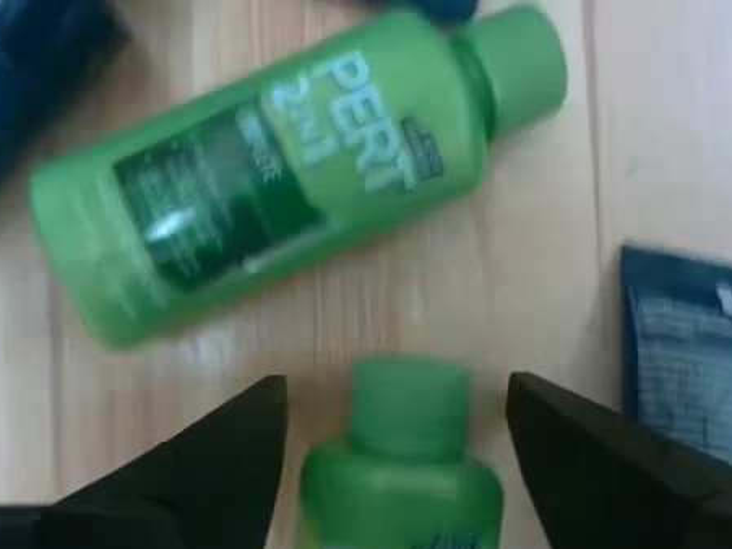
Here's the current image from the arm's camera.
If tape were laid horizontally from the left edge of the picture, which would it reach using less tape, the small green bottle at [396, 473] or the navy tube? Answer: the small green bottle
If the robot shifts sideways to the camera's left, does it go away from or toward the navy tube? Answer: away from
Turn the image upside down: which of the navy tube or the small green bottle at [396, 473] would now appear lower? Answer: the navy tube
Which is safer from a crop that removes the top part of the photo, the navy tube or the small green bottle at [396, 473]? Answer: the small green bottle
